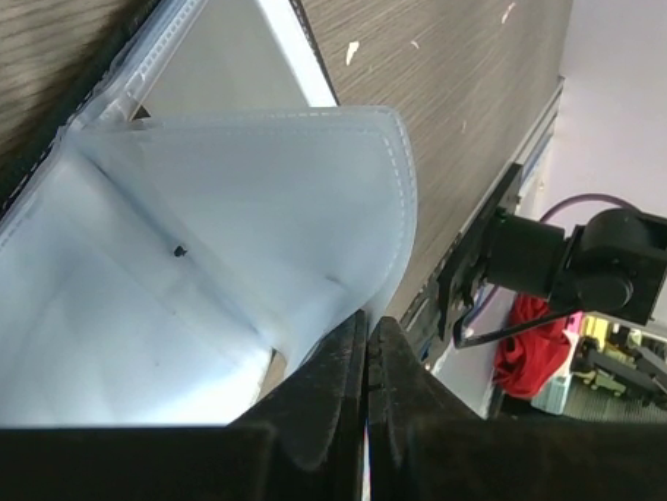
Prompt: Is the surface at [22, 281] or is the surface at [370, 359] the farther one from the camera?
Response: surface at [22, 281]

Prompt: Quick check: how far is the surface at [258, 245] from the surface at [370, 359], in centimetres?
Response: 5.9

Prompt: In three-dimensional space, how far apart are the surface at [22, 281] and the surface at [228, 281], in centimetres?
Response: 6.1

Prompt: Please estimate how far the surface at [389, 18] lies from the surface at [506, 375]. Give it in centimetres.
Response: 75.3

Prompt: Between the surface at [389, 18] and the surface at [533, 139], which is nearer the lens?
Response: surface at [389, 18]

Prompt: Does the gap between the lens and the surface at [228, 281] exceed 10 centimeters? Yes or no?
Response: yes

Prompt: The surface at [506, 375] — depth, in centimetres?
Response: 91.3

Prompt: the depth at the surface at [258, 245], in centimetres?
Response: 16.0

